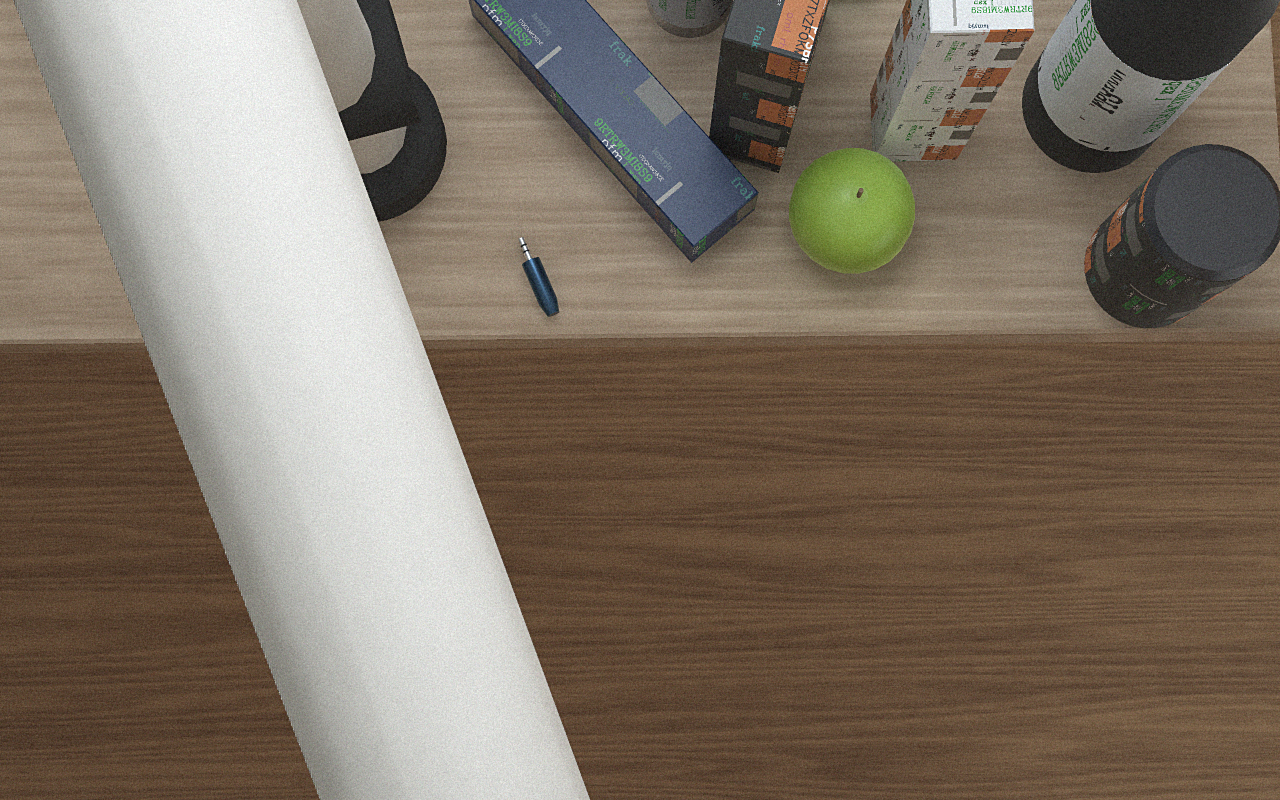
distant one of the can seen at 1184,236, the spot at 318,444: the can seen at 1184,236
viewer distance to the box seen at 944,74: 82.8 cm
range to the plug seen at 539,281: 94.6 cm
